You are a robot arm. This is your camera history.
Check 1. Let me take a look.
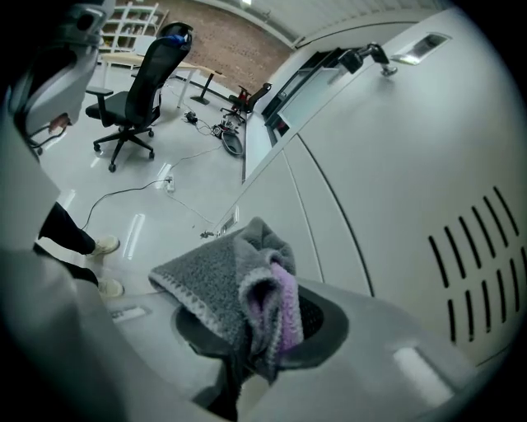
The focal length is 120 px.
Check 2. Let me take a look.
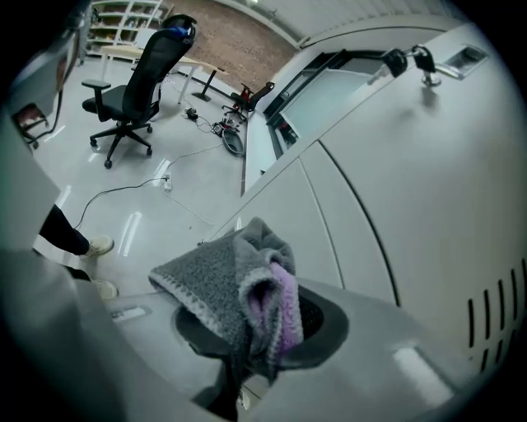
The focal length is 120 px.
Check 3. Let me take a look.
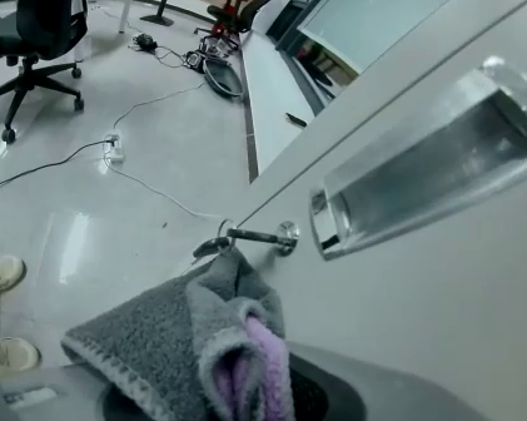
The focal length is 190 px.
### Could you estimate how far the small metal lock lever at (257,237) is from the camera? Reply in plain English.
101mm, roughly.

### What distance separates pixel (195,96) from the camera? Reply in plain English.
Pixel (195,96) sits about 1222mm away.

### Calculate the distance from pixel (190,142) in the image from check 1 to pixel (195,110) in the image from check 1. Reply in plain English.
Around 1077mm, point to point.

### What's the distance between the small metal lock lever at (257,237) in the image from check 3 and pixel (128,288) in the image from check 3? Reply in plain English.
It comes to 654mm.

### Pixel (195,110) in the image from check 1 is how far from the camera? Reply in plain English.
Around 1712mm.

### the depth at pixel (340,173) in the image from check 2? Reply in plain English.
Looks like 89mm.

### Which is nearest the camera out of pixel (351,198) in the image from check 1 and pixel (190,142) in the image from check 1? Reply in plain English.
Pixel (351,198) in the image from check 1 is in front.

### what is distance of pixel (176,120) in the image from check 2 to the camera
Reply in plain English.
Roughly 1258mm from the viewpoint.

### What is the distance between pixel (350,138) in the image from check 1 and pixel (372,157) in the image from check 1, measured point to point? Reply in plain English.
29mm or so.

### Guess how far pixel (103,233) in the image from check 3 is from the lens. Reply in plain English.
Depth: 536mm.

